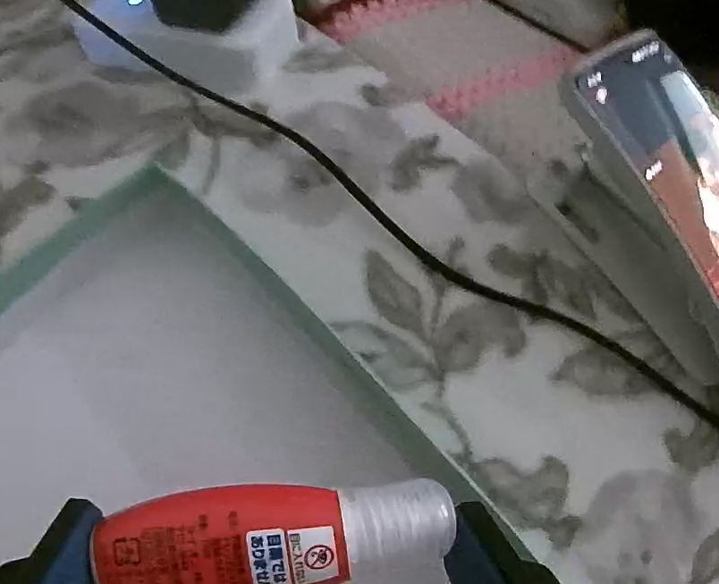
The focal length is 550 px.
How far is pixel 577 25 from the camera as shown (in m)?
0.293

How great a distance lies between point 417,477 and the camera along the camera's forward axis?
0.545 feet

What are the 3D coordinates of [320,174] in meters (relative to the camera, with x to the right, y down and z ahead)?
(-0.015, -0.048, 0.224)

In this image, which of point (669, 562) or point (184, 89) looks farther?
point (184, 89)

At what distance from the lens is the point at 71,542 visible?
3.30 inches

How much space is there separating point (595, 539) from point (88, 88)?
31.0 cm

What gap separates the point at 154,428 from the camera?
172 mm

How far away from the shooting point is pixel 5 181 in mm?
230

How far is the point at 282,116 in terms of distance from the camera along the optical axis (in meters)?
0.241

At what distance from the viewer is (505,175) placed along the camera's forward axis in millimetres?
226

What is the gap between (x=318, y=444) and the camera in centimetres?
17.1

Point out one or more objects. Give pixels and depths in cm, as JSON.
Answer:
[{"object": "bottle", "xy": [259, 556], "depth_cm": 9.5}]

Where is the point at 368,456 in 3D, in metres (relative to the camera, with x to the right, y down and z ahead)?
(0.004, 0.052, 0.169)

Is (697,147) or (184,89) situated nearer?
(697,147)

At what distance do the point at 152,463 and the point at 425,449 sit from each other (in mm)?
89

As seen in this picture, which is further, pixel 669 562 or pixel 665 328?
pixel 665 328

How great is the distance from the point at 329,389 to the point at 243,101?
0.481 feet

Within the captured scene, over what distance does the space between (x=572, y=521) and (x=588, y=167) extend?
0.457ft
